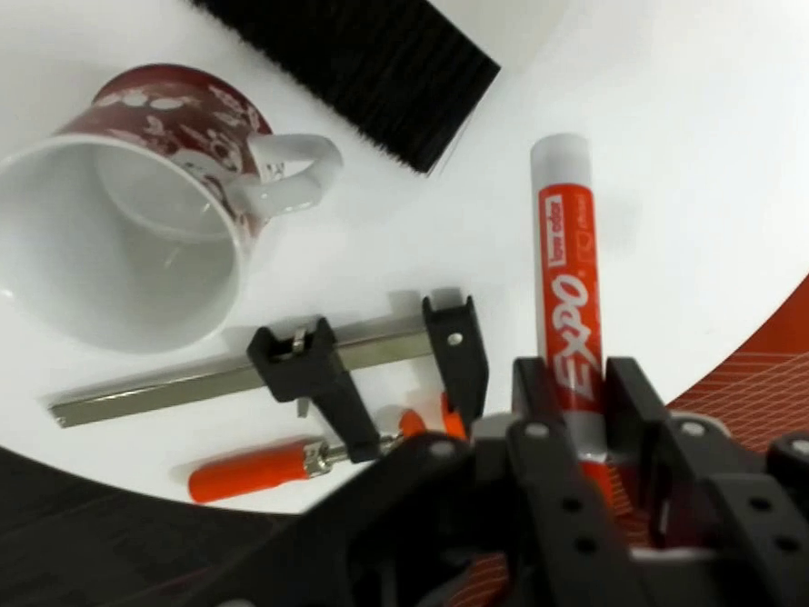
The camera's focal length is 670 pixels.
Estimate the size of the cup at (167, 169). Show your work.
Physical size ≈ 12.5 cm
Opposite edges: (48, 322), (232, 87)
Apparent size = √((232 − 48)² + (322 − 87)²) = 298 px
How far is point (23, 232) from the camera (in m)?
0.252
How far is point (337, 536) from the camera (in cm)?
9.7
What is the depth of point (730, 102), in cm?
31.3
